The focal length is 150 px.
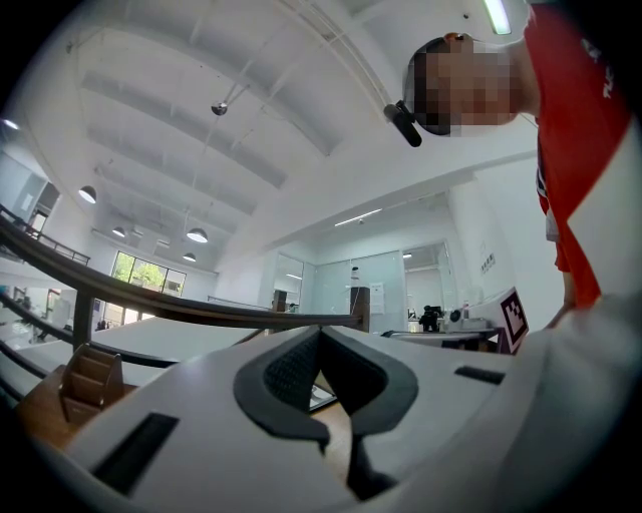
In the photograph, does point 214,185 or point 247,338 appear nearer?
point 247,338

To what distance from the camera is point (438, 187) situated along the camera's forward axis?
3.971ft

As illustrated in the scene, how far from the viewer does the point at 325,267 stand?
4.470m

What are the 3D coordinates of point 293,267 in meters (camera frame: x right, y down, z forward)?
(-0.798, 0.392, 4.523)

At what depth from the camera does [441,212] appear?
2723 millimetres

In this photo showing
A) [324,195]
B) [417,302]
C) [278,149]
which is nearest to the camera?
[324,195]

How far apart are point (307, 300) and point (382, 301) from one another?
2134mm

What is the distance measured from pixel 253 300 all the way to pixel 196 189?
3.396 metres

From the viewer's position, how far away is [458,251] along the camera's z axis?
231.8 cm

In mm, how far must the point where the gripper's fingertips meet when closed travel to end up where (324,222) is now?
2048

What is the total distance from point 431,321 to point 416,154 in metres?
5.291

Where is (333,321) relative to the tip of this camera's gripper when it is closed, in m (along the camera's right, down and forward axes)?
(0.084, 0.395, 0.844)

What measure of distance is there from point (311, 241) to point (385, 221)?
2.314 meters

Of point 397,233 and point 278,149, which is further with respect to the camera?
point 397,233

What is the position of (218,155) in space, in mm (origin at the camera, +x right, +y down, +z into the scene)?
(-2211, -2152, 2576)

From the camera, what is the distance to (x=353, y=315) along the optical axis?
1.210 m

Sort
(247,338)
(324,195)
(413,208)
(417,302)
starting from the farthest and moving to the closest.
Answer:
(417,302), (413,208), (324,195), (247,338)

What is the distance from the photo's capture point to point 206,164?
273.5 cm

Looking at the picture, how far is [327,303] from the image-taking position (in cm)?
402.0

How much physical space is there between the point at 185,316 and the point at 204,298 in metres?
7.707

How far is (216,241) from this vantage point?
5.907m

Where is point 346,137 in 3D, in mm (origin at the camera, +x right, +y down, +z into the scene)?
(472, -2051, 2243)

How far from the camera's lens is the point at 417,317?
5043 millimetres

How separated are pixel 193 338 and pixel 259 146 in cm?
336.5

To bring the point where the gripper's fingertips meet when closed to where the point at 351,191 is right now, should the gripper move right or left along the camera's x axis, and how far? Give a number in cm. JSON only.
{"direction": "right", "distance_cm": 39.6}

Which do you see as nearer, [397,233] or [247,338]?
[247,338]

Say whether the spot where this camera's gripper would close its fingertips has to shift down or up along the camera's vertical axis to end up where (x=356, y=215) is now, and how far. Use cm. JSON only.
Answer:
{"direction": "up", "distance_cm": 54.7}
